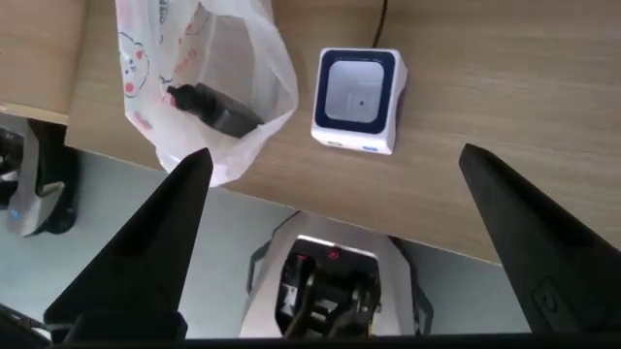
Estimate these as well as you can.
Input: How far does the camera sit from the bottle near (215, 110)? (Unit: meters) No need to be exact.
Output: ~0.38m
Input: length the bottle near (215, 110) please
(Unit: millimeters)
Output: ~112mm
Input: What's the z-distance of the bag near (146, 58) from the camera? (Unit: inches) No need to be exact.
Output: ~16in
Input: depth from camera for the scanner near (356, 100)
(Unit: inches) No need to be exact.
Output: ~14in
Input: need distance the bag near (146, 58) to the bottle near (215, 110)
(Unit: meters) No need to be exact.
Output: ~0.12m
